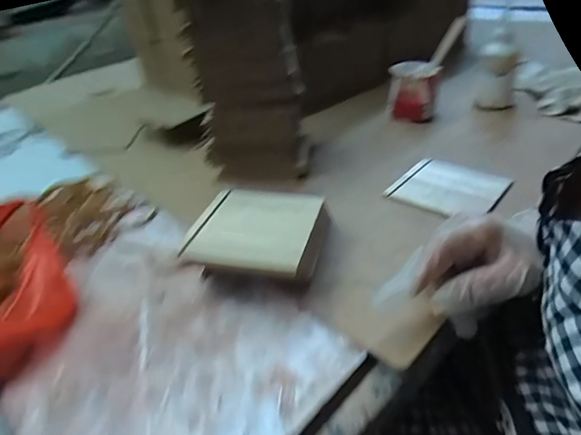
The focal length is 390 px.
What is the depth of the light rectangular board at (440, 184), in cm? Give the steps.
Opposite edges: (384, 194), (512, 180)
True span: about 15.1 cm
Span in the image = sqrt((512 - 384)^2 + (194 - 180)^2) = 129 px
Depth = focal length * true span / span in the image = 390 * 15.1 / 129 = 45.7 cm
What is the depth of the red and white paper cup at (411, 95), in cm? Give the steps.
Opposite edges: (415, 60), (415, 122)
True span: about 10.0 cm
Span in the image = 122 - 60 = 62 px
Depth = focal length * true span / span in the image = 390 * 10.0 / 62 = 62.9 cm
